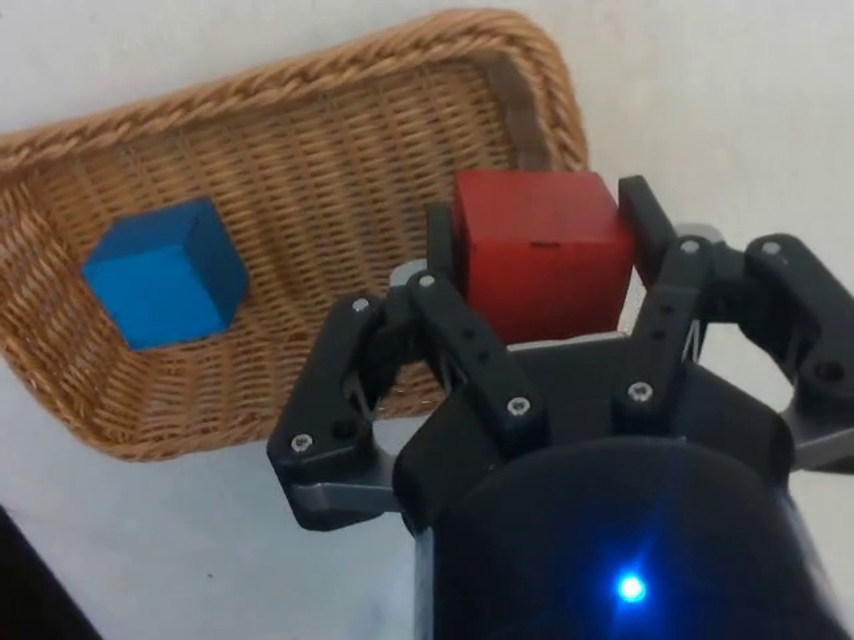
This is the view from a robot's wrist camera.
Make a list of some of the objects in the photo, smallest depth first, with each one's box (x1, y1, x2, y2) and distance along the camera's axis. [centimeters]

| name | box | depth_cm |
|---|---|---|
| blue cube | [83, 199, 248, 351] | 36.4 |
| brown wicker basket | [0, 11, 587, 460] | 39.0 |

